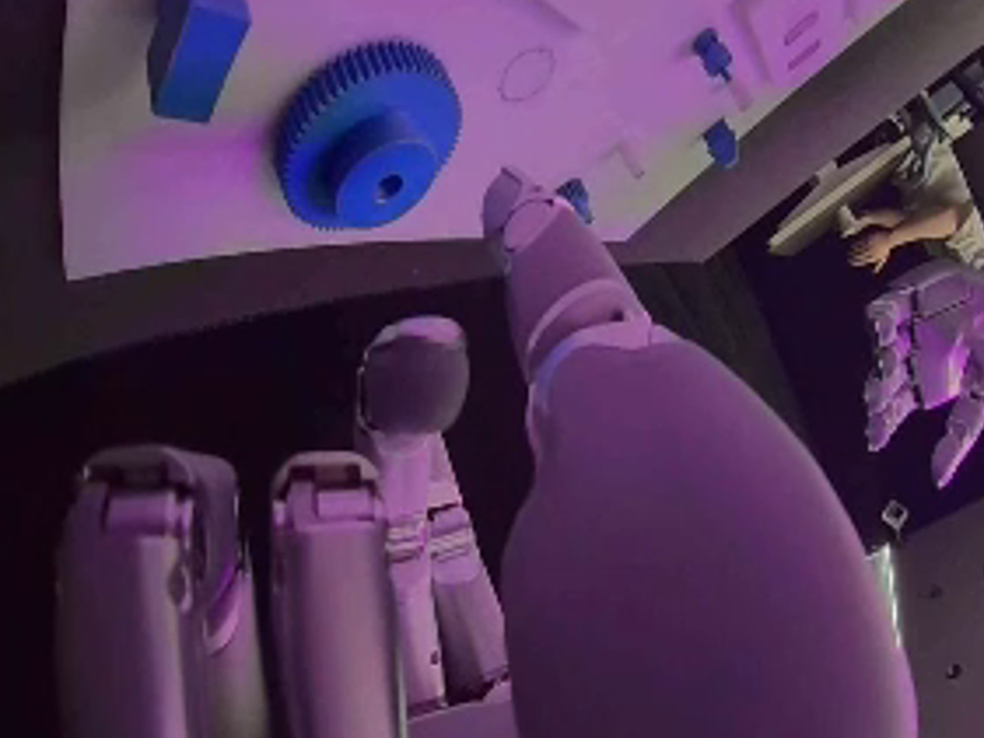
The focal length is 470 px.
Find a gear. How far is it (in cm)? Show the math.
Location: (369, 134)
Opposite edges: (292, 211), (440, 63)
Size in pixels = √((440 − 292)² + (211 − 63)²) = 209 px
Physical size ≈ 5.8 cm
Depth = focal length × physical size ÷ size in pixels = 470 × 5.8 ÷ 209 = 13.0 cm
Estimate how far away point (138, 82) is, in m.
0.078
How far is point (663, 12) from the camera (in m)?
0.159
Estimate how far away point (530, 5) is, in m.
0.130
